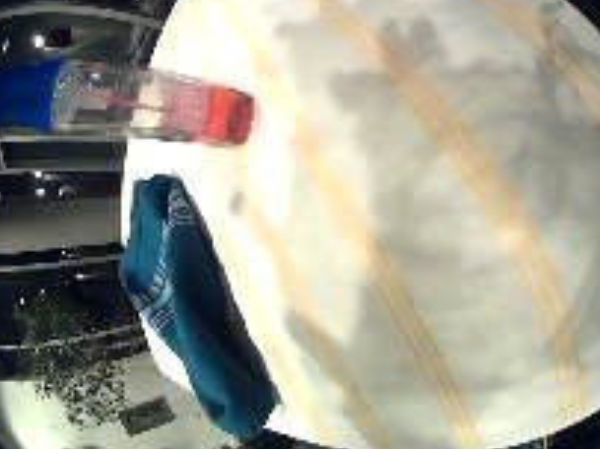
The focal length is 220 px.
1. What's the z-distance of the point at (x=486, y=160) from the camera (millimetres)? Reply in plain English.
The point at (x=486, y=160) has a depth from the camera of 71 millimeters.
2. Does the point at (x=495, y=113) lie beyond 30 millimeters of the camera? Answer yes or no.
yes
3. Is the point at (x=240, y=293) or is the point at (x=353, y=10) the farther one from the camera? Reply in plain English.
Of the point at (x=240, y=293) and the point at (x=353, y=10), the more remote from the camera is the point at (x=240, y=293).
